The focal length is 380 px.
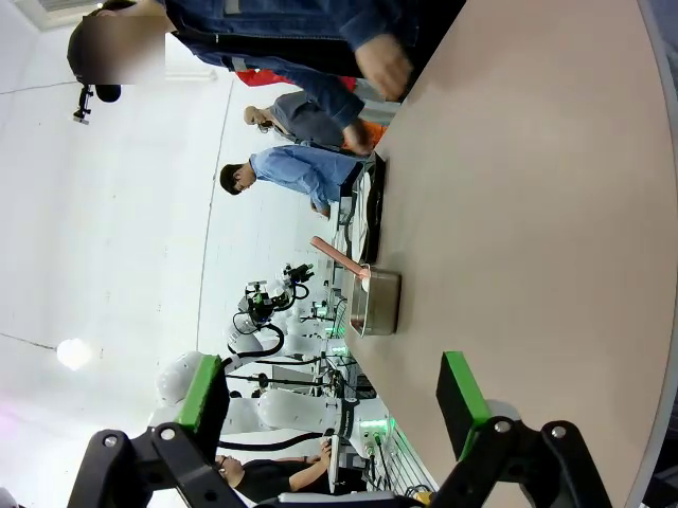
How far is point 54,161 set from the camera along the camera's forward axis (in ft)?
12.12

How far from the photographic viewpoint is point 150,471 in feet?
0.30

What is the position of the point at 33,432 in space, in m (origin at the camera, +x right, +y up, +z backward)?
(-3.599, -2.015, -3.135)

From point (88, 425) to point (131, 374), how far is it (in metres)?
0.92

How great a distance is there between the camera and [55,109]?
3655 millimetres

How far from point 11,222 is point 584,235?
524.6 cm

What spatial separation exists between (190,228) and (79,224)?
144.3 centimetres

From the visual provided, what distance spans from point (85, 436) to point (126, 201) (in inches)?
114.54

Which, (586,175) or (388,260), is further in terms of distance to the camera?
(388,260)

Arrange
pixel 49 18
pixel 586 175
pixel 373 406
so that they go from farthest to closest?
pixel 49 18 → pixel 373 406 → pixel 586 175

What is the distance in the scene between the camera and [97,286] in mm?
4037

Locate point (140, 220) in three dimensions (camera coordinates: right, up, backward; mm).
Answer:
(-2469, 496, -4306)

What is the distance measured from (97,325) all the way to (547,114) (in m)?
4.98

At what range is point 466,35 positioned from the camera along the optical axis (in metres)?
0.42

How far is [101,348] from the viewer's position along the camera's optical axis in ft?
13.23

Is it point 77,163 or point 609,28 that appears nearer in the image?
point 609,28

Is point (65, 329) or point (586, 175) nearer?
point (586, 175)

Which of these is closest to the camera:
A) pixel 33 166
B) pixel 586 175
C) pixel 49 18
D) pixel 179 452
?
pixel 179 452

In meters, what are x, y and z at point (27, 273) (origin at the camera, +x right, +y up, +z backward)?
(-3.773, -0.155, -3.539)

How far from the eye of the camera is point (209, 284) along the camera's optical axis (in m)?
4.76

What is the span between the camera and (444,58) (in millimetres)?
502

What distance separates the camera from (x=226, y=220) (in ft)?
15.69

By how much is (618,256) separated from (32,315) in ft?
17.07
